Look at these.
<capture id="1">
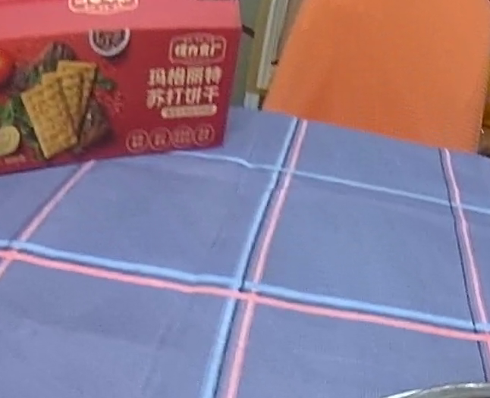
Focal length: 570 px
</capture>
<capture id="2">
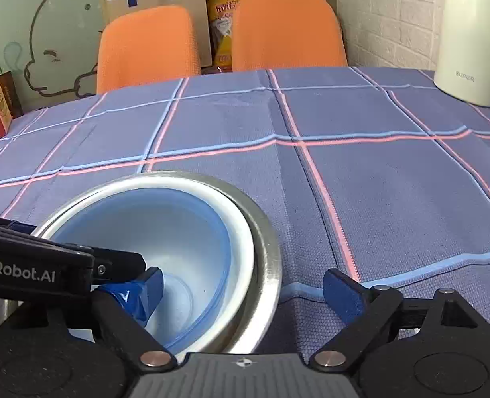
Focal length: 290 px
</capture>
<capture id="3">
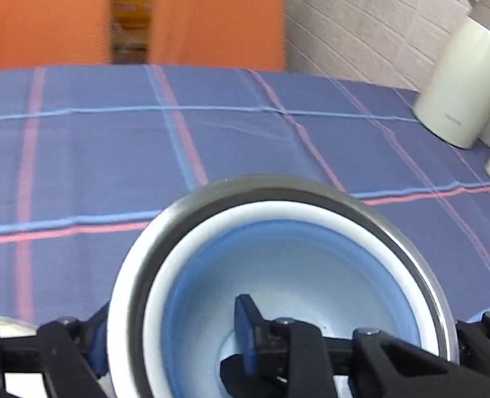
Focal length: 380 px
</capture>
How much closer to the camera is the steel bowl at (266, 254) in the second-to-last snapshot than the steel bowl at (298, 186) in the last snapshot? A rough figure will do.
3 cm
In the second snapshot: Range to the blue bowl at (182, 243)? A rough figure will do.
16 cm
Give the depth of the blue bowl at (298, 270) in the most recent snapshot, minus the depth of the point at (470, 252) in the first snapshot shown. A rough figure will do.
-24 cm
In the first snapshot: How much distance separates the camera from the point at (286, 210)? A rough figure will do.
41 cm
